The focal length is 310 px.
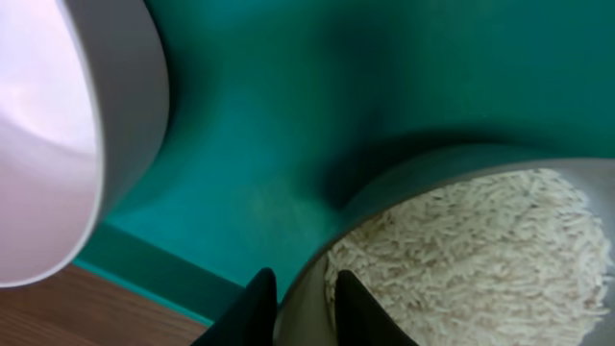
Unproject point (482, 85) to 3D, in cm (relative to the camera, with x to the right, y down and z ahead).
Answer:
(5.5, -2.7, 9.6)

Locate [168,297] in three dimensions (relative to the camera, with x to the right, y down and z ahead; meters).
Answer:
(-0.057, 0.052, 0.129)

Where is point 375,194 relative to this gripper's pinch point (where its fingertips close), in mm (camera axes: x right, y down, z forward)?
(24, -27, 11)

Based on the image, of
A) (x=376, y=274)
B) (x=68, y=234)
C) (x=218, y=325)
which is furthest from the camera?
(x=376, y=274)

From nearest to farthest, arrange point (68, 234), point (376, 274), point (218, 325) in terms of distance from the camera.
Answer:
point (218, 325)
point (68, 234)
point (376, 274)

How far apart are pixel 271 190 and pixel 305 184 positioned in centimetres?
1.4

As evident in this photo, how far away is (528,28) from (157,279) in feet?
0.526

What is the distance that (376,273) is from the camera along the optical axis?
11.0cm

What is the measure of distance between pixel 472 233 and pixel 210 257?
0.343 ft

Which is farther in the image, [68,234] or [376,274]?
[376,274]

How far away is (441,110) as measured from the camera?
0.101m

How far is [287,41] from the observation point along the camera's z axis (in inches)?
3.94

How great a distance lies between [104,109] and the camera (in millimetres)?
62

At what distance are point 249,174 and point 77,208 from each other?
0.188 feet

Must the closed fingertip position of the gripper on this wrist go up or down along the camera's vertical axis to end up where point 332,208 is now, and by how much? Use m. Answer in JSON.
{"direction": "up", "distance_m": 0.021}

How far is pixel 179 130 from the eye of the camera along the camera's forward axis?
11.7 cm

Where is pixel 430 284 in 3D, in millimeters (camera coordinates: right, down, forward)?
(44, 39, 109)

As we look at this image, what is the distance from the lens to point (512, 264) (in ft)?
0.338

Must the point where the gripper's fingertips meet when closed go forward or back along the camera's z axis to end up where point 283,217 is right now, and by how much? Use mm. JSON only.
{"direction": "forward", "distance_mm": 29}

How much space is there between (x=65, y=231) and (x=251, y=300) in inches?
2.52

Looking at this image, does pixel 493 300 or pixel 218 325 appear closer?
pixel 218 325

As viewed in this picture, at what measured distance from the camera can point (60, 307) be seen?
17.4cm

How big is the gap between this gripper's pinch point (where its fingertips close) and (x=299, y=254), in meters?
0.035

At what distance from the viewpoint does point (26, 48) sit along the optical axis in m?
0.107

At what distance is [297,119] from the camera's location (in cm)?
10.9

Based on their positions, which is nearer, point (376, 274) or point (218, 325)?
point (218, 325)

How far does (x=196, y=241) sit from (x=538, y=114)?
135 mm
